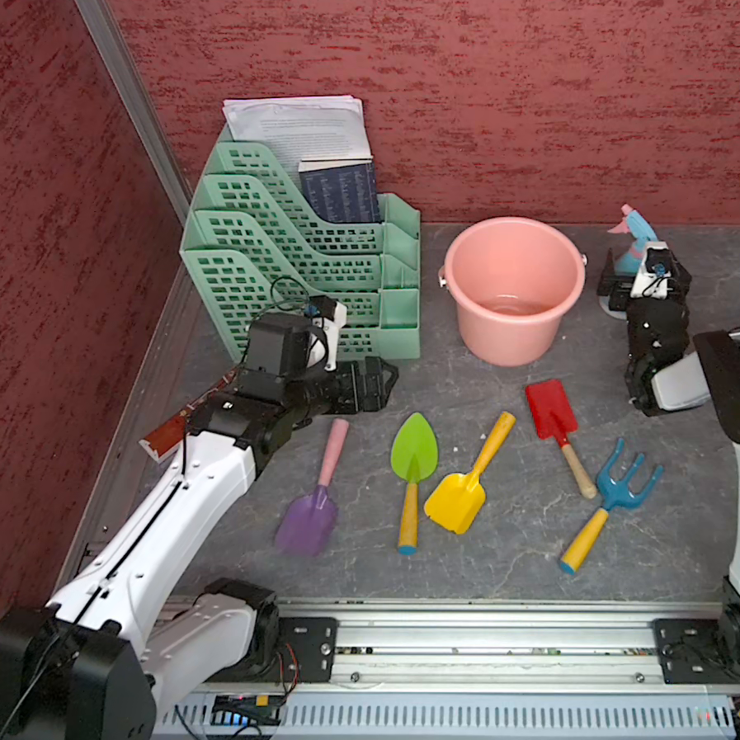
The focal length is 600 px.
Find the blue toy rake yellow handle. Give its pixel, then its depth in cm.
(615, 496), 88.6 cm
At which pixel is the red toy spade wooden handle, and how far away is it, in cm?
(555, 417), 96.2 cm
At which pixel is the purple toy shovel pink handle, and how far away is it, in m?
(304, 525), 0.850 m
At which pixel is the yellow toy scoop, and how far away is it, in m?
(454, 502), 0.869 m
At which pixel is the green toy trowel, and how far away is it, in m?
(414, 445), 0.927 m
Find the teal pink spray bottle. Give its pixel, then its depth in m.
(634, 223), 0.981 m
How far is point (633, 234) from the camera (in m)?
0.986
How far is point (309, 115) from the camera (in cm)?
100.0
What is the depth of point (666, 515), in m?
0.869
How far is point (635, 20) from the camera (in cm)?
92.6
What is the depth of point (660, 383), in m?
0.811
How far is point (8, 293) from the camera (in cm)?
75.2
